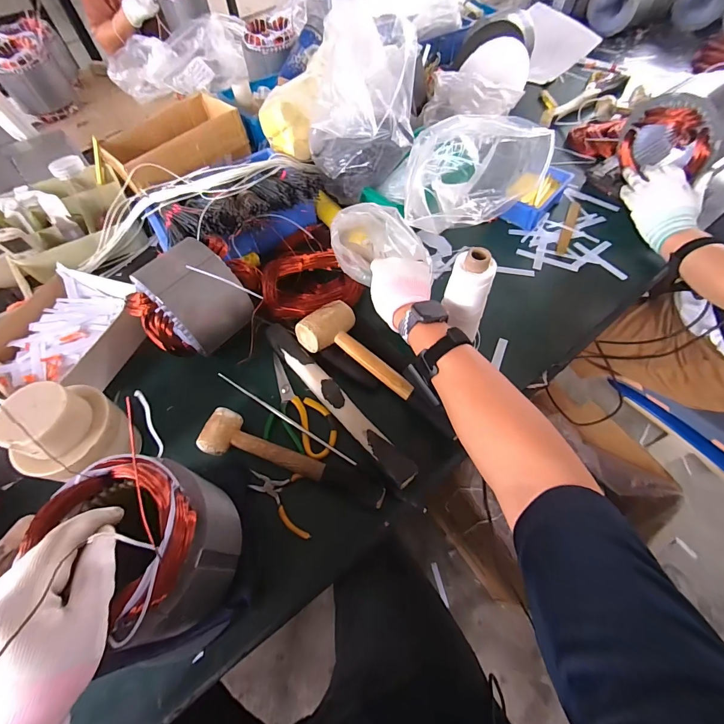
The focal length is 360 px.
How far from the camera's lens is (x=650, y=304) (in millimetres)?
874

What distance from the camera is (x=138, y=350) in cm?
63.0

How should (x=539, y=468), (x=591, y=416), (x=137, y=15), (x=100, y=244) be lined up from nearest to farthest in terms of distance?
(x=539, y=468) → (x=100, y=244) → (x=591, y=416) → (x=137, y=15)

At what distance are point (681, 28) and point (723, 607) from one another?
1898 mm

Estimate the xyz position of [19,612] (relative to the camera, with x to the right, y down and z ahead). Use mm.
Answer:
(-218, 159, 232)

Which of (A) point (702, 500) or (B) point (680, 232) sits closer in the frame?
(B) point (680, 232)

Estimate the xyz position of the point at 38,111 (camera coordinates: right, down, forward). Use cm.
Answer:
(-98.5, -76.5, 105.1)

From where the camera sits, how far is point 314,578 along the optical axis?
0.445 metres

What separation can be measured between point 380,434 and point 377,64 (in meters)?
0.745

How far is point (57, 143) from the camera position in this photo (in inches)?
30.36

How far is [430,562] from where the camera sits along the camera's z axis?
1.132m

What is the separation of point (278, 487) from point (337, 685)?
299 millimetres

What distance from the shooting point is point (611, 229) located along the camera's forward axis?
717 mm

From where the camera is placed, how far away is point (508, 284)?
2.447ft

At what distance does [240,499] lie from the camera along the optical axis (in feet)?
1.560

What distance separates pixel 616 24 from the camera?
47.85 inches

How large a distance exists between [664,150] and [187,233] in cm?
93.1

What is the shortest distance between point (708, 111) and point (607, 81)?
574mm

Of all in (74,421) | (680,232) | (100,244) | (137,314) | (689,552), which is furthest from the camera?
(689,552)

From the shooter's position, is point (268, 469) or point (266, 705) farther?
point (266, 705)

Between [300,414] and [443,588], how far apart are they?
2.817 feet

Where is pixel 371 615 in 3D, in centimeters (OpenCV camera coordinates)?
(1.3, 38.1, 56.7)

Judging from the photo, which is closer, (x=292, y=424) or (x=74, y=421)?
(x=74, y=421)
